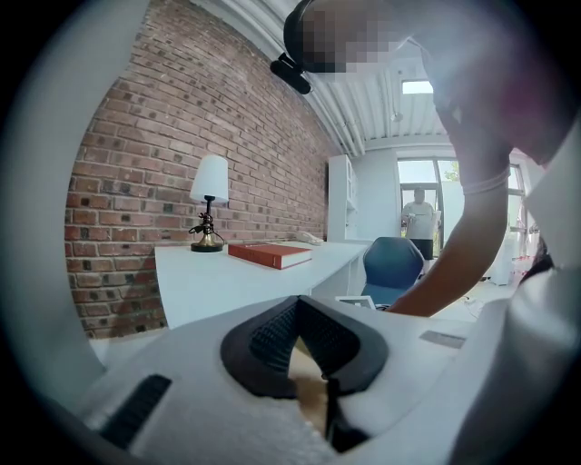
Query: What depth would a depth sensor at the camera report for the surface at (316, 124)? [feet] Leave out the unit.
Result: 6
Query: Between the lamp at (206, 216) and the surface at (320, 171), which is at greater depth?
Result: surface at (320, 171)
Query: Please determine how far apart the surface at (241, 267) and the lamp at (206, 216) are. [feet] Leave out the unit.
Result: 1
